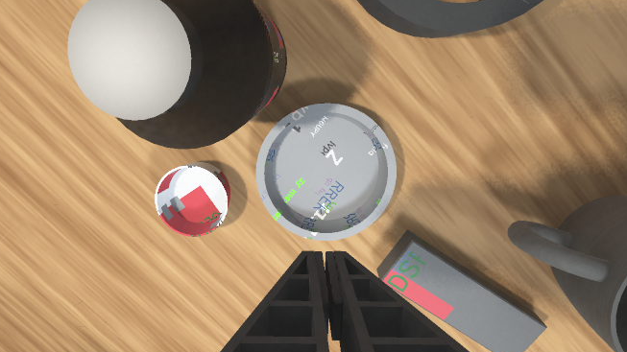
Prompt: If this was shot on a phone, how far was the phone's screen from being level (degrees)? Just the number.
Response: 12

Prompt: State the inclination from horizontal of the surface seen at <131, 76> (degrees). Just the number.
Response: 0

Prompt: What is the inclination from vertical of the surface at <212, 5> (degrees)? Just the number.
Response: 30

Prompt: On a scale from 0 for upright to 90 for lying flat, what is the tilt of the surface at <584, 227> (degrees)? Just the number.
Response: 6

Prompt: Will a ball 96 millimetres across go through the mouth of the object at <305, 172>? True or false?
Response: false

